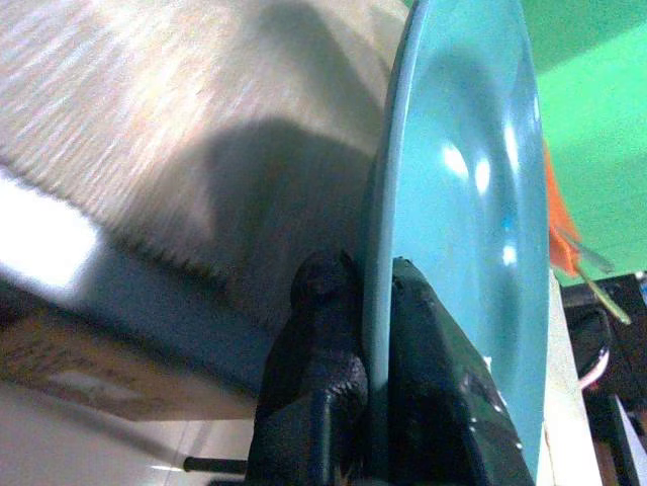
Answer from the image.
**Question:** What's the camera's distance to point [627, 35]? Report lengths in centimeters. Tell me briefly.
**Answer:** Roughly 32.8 centimetres from the viewpoint.

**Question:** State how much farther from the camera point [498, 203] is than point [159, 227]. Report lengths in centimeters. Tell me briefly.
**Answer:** Estimated 12.9 centimetres.

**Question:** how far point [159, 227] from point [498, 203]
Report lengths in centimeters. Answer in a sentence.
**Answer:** That's roughly 18.3 centimetres.

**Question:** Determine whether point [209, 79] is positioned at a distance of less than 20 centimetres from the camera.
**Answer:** Yes.

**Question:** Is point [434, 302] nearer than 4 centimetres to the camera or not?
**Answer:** No.

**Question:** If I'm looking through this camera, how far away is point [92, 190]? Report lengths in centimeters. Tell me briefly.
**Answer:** 8.0 centimetres from the camera.

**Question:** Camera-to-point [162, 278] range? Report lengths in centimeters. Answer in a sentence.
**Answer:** It's 8.6 centimetres away.

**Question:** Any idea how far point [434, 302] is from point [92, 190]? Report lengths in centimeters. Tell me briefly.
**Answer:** About 6.8 centimetres, straight-line.

